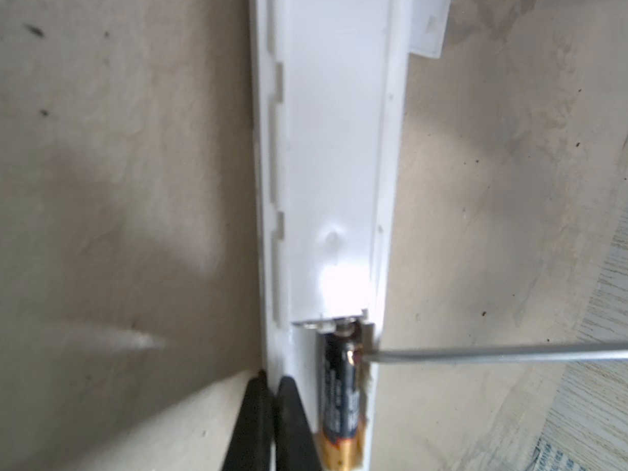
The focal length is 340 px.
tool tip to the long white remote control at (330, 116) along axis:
0.5 cm
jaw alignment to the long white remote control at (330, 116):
1.2 cm to the right, 7.1 cm up
